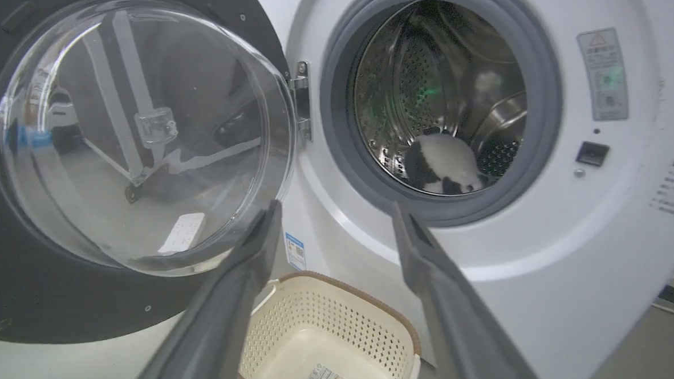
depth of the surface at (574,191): 11.5 in.
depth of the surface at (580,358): 13.0 in.
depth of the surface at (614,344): 11.7 in.
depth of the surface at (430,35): 26.5 in.
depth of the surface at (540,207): 12.7 in.
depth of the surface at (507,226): 14.0 in.
